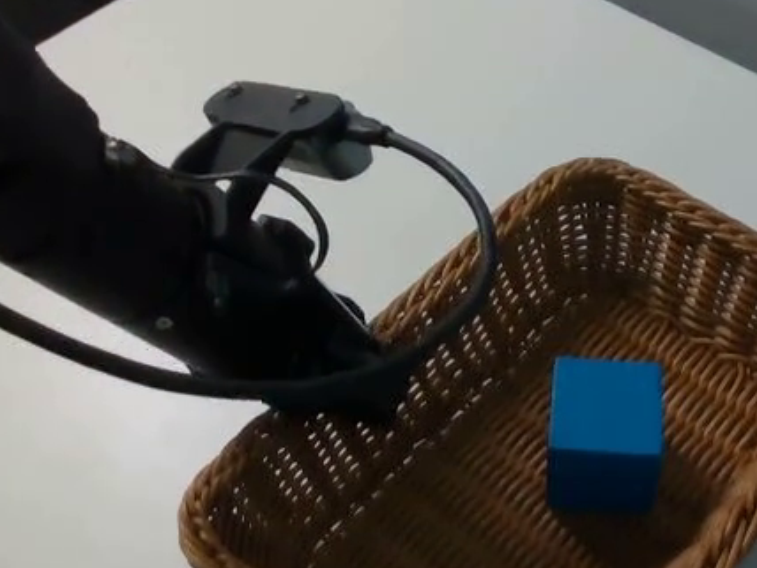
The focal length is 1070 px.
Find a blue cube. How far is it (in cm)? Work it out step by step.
Location: (607, 409)
Edge pixels: (603, 512), (608, 362)
Size in pixels = sqrt((608 - 603)**2 + (512 - 362)**2) = 150 px
Physical size ~ 7.0 cm
Distance = focal length * physical size / size in pixels = 1070 * 7.0 / 150 = 49.9 cm
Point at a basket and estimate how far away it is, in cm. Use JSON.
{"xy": [356, 542], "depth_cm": 50.8}
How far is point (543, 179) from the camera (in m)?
0.56
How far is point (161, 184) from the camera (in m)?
0.37
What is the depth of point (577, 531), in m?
0.50
